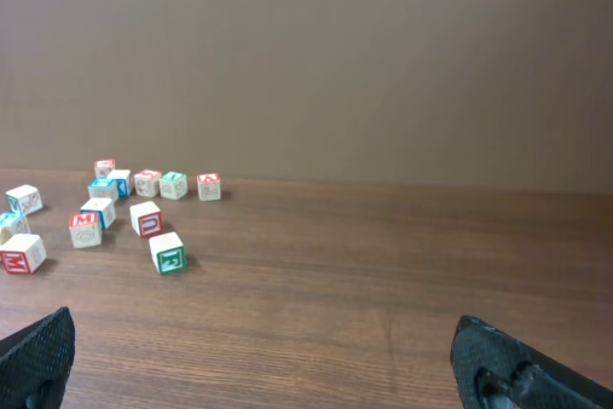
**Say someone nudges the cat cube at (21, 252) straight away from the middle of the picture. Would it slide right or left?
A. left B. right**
A. left

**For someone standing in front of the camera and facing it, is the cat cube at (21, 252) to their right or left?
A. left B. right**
B. right

